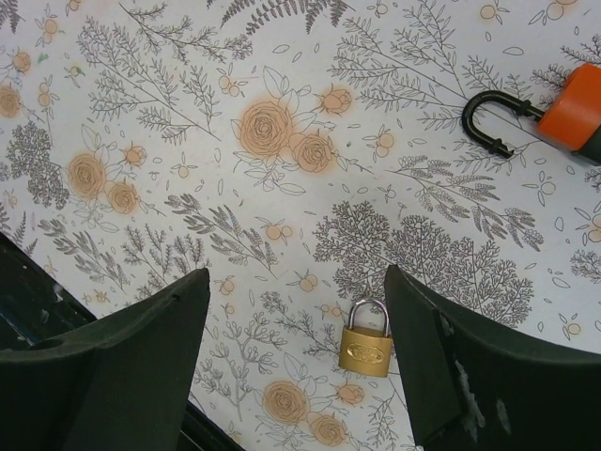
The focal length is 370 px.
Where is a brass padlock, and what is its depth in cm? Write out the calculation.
Location: (366, 348)
Endpoints: (361, 373), (374, 299)
Apparent size = √((374 − 361)² + (373 − 299)²) = 75 px
Actual size ≈ 5.5 cm
Depth = focal length × actual size / apparent size = 370 × 5.5 / 75 = 27.1 cm
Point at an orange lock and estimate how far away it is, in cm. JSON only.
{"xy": [570, 124], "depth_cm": 20.7}
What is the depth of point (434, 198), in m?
0.25
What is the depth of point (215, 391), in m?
0.32
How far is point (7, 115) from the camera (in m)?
0.34
